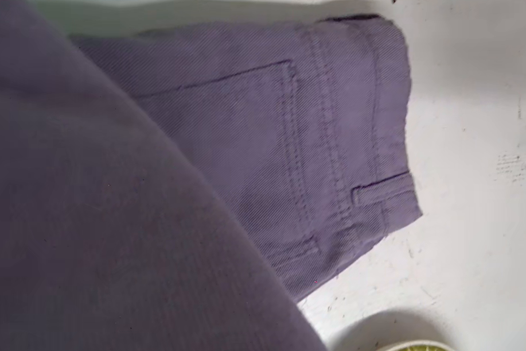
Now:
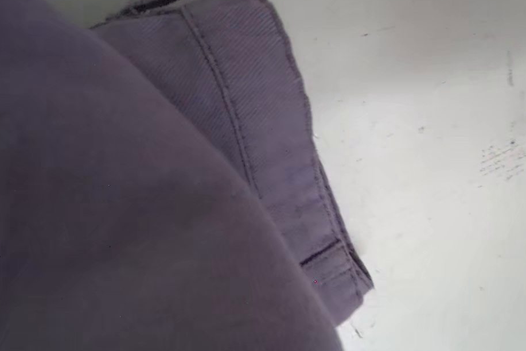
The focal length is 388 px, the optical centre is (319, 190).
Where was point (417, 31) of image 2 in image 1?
[467, 70]
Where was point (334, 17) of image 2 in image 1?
[424, 50]
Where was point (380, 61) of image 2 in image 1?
[445, 81]
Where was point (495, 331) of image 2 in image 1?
[497, 291]
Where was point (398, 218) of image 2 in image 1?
[444, 183]
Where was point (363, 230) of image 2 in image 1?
[422, 182]
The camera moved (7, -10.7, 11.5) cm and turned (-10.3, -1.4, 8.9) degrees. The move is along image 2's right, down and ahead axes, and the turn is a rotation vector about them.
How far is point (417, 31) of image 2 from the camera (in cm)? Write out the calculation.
Same point in image 1: (467, 70)
Lens distortion: small, but non-square pixels can throw off triangulation
Estimated depth ≈ 22.6 cm
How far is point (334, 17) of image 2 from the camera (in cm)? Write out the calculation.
Same point in image 1: (424, 50)
Lens distortion: small, but non-square pixels can throw off triangulation
Estimated depth ≈ 20.2 cm
